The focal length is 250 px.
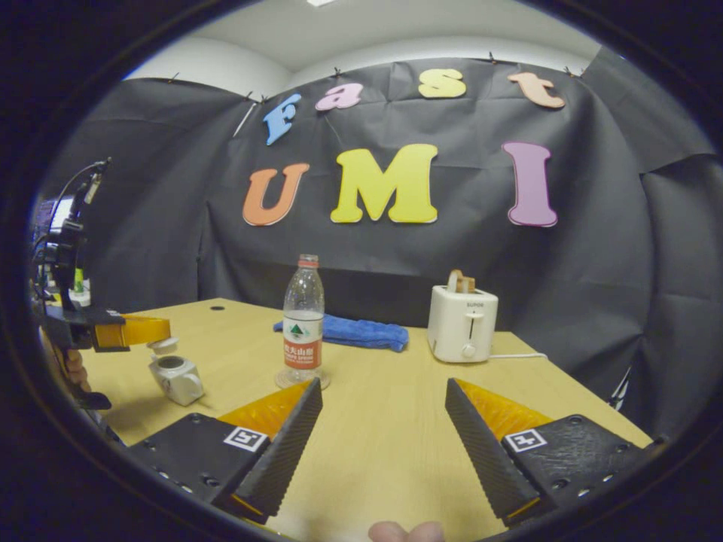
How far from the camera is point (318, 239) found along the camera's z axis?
0.840 m

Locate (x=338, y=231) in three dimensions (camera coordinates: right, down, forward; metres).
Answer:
(-0.079, -0.152, 0.810)

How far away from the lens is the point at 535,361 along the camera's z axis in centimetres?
39.9

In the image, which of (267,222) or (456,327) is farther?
(267,222)

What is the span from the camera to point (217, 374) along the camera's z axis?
1.074 feet

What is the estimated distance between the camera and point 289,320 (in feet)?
1.128

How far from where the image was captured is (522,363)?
40.0 cm

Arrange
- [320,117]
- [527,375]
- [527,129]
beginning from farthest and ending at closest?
[320,117]
[527,129]
[527,375]

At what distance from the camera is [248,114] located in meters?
1.219

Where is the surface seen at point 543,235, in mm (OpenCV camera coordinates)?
(501, -116, 528)

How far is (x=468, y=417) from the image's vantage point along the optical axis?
0.090 m

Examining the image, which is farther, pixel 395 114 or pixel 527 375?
pixel 395 114

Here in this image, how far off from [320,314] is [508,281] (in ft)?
1.724

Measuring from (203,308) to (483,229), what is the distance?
1030 millimetres

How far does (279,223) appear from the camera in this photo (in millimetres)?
924

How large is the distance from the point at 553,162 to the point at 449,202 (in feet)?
1.303

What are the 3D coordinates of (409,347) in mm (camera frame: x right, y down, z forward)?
(114, 212, 555)

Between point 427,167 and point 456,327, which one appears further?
point 427,167

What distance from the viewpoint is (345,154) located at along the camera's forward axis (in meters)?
0.832

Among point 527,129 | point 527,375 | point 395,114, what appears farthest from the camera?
point 395,114

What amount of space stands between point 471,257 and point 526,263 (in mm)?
166

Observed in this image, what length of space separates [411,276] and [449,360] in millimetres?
320

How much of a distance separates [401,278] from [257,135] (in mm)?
1265
